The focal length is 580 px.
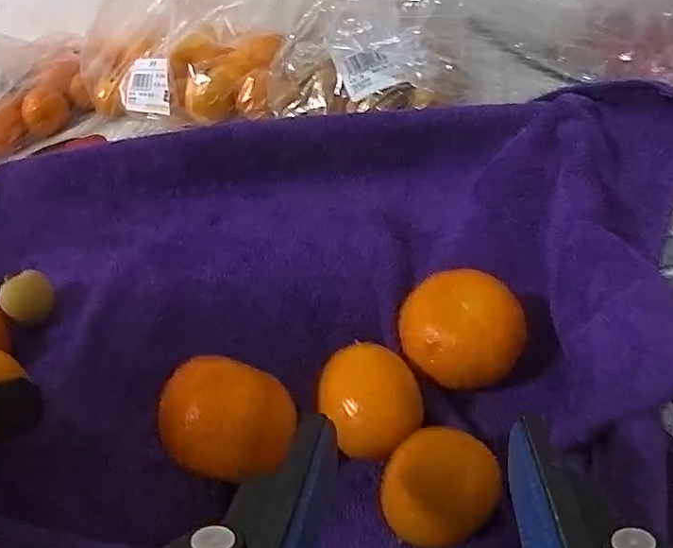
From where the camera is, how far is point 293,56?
328 mm

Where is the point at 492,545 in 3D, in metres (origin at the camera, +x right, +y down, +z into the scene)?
(0.041, 0.075, 0.144)

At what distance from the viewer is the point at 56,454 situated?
201 millimetres

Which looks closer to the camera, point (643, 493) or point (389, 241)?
point (643, 493)

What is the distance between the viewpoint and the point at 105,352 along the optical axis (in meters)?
0.233

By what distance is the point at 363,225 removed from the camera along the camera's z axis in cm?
25.1

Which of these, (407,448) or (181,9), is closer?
(407,448)

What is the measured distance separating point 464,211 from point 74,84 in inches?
13.76

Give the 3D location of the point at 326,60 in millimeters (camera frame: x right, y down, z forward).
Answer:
(-8, -119, 311)

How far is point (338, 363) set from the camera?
6.91 inches

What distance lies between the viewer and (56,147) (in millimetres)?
394

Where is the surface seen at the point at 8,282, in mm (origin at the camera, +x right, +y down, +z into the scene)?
(-156, 3, 244)

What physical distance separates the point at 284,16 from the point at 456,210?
19.0 centimetres

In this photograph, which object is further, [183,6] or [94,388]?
[183,6]

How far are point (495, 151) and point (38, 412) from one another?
212 millimetres

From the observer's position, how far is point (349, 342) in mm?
209

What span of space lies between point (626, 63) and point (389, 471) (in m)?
0.226

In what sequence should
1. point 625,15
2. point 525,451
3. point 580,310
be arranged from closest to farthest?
point 525,451, point 580,310, point 625,15

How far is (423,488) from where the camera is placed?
14.1 cm

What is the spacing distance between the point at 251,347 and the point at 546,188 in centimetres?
13.0

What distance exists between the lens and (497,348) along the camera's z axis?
17.0 centimetres

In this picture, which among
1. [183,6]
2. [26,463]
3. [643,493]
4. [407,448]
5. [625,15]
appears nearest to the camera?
[643,493]

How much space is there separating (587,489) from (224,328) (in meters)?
0.168
